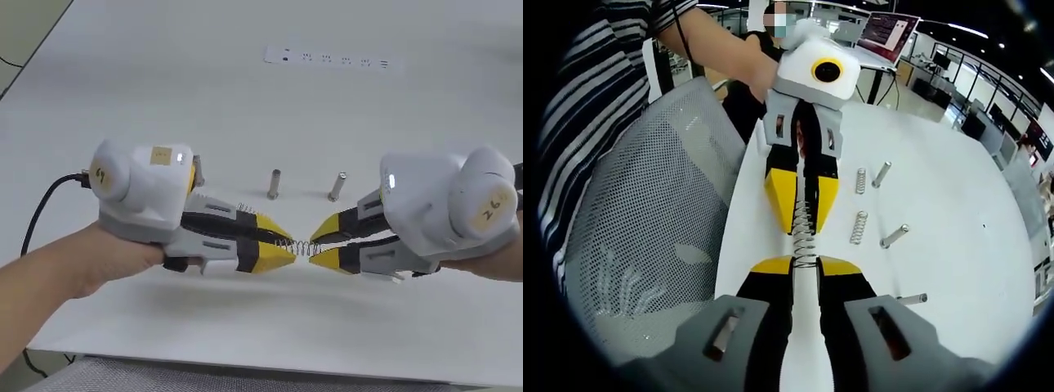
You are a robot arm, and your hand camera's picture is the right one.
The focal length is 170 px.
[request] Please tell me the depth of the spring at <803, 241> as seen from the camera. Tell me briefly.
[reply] Measured from the camera, the spring at <803, 241> is 12.9 cm away.
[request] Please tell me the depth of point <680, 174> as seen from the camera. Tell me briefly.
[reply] Measured from the camera, point <680, 174> is 19.4 cm away.
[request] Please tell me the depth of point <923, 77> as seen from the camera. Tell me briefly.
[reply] Measured from the camera, point <923, 77> is 287.4 cm away.
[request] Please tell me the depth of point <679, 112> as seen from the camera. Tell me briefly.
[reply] Measured from the camera, point <679, 112> is 18.8 cm away.
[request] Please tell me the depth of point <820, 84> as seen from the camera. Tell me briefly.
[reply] Measured from the camera, point <820, 84> is 12.7 cm away.
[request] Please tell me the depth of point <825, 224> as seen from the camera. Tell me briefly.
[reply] Measured from the camera, point <825, 224> is 25.0 cm away.
